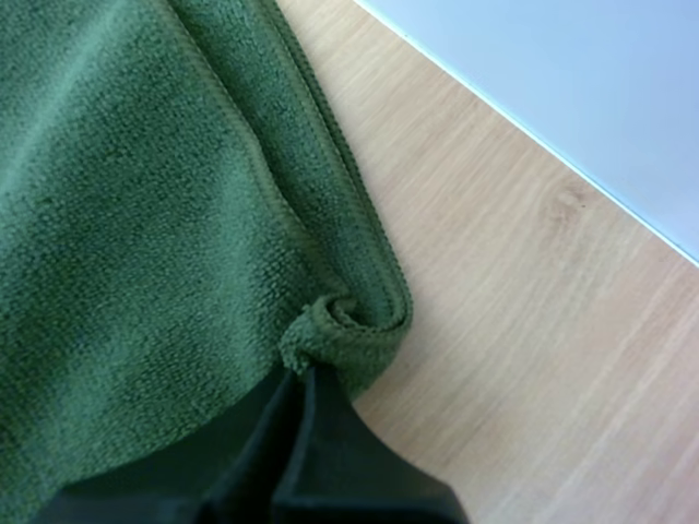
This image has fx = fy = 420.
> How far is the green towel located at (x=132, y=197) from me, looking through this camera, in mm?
Around 135 millimetres.
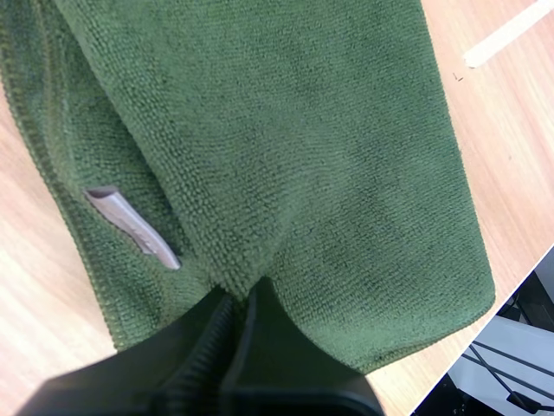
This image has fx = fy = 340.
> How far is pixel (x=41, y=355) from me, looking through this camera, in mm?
Around 137 millimetres.
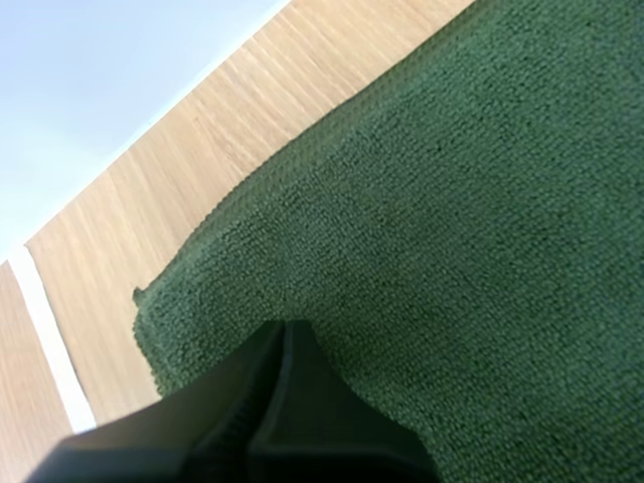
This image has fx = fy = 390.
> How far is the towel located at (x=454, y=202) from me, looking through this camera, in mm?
Around 118 millimetres.
